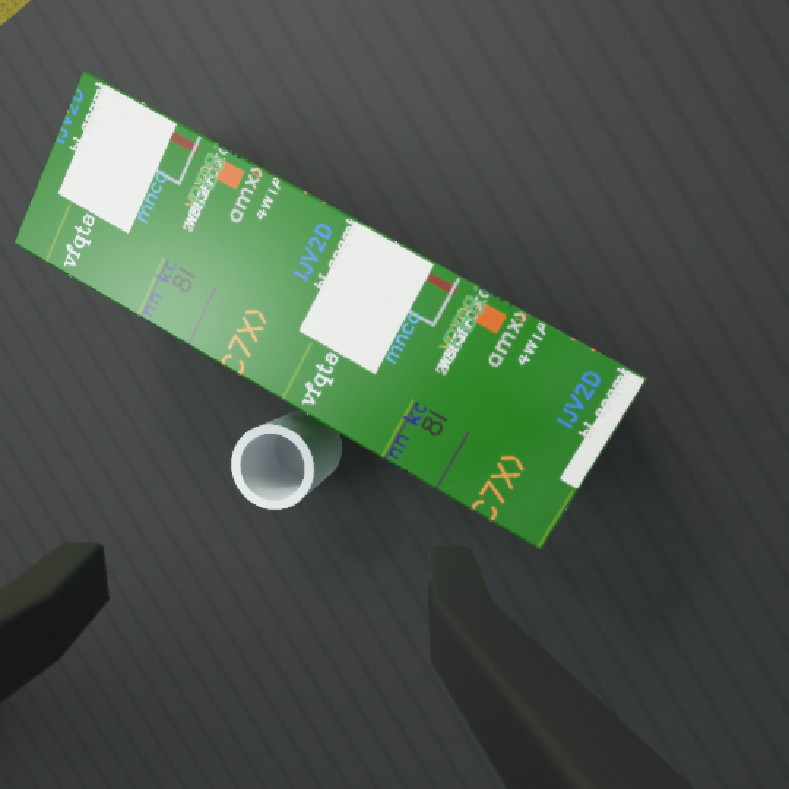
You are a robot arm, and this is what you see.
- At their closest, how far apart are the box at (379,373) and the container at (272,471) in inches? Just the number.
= 0.8
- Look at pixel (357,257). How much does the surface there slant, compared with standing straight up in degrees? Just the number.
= 90
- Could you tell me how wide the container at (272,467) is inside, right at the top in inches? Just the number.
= 1.1
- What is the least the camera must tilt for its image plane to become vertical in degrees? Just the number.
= 78
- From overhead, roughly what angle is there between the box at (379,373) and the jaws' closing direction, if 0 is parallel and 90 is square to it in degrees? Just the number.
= 28
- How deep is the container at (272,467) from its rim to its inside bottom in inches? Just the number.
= 1.5
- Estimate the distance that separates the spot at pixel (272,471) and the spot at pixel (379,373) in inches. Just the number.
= 4.1
